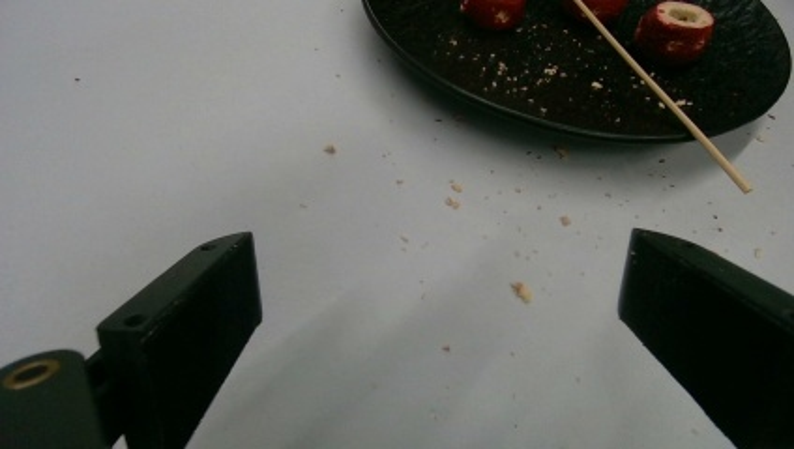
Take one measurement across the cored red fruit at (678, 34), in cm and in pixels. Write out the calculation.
Real size: about 3.0 cm
Opposite edges: (642, 20), (706, 45)
Size in the image = sqrt((706 - 642)^2 + (45 - 20)^2) = 69 px
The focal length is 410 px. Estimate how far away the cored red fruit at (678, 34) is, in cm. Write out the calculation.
Distance = focal length * real size / size in the image = 410 * 3.0 / 69 = 17.8 cm
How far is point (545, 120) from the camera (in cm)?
15.0
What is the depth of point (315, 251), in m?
0.142
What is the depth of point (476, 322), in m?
0.131
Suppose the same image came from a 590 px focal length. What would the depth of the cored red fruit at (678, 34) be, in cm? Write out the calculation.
Distance = focal length * real size / size in the image = 590 * 3.0 / 69 = 25.7 cm
